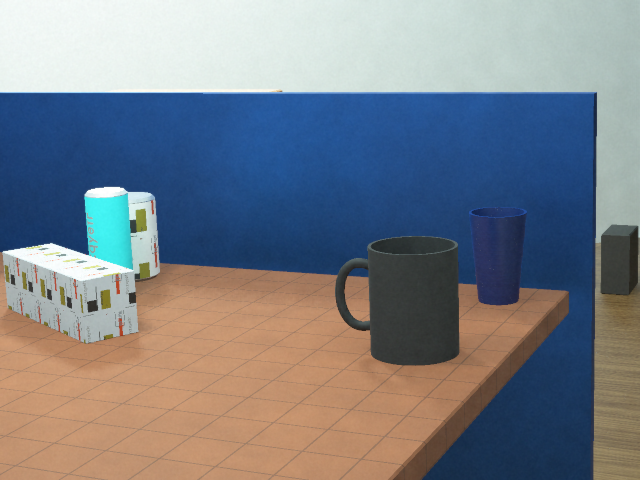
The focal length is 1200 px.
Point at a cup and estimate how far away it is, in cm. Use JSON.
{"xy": [498, 252], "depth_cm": 138.5}
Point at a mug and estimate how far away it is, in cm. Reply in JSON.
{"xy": [408, 299], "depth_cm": 118.0}
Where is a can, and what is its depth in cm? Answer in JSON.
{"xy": [109, 225], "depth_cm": 147.7}
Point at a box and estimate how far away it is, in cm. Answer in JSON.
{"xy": [71, 292], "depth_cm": 131.9}
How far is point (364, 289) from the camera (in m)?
1.50
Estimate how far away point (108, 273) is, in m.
1.32
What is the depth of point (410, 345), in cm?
119.0
